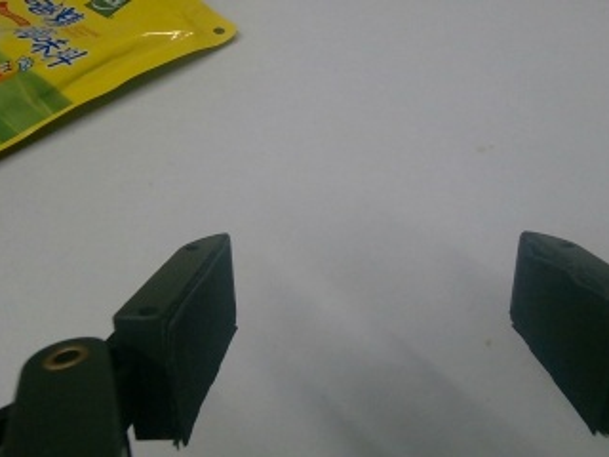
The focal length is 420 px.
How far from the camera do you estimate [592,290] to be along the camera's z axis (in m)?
0.067

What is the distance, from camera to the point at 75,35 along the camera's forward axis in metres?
0.242

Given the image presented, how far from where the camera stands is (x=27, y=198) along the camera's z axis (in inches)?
7.46

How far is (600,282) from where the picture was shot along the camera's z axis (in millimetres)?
67

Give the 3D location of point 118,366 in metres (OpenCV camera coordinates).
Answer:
(-0.029, 0.022, 0.067)

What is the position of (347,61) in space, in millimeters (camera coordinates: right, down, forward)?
(24, -92, 227)

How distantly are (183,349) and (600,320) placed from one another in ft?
0.228

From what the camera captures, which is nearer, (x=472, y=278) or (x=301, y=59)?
(x=472, y=278)

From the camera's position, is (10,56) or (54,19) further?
(54,19)

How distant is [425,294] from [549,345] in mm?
63

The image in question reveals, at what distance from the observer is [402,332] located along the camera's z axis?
135mm

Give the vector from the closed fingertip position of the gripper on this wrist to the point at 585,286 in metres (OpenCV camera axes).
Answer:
(0.031, 0.004, -0.043)

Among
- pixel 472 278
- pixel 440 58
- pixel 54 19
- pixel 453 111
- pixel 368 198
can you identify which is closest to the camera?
pixel 472 278

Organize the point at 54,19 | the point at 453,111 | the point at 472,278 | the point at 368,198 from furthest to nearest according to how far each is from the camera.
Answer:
the point at 54,19 → the point at 453,111 → the point at 368,198 → the point at 472,278

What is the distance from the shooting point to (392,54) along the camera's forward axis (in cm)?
22.8

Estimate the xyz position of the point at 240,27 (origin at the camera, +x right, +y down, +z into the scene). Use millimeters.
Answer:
(-39, -125, 260)

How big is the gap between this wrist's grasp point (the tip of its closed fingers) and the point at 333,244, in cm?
4.7

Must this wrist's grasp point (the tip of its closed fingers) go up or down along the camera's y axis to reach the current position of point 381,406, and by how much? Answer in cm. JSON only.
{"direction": "down", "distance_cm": 4.7}

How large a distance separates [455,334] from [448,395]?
20 millimetres

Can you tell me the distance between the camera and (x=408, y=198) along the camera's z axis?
16.7 cm

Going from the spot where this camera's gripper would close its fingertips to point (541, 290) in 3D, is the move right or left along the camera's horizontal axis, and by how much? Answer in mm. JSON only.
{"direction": "right", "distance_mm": 31}

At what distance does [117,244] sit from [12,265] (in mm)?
40

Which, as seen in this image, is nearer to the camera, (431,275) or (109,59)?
(431,275)

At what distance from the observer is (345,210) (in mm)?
167

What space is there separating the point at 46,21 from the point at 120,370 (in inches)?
10.77

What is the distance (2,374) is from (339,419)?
0.365 feet

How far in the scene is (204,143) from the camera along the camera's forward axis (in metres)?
0.199
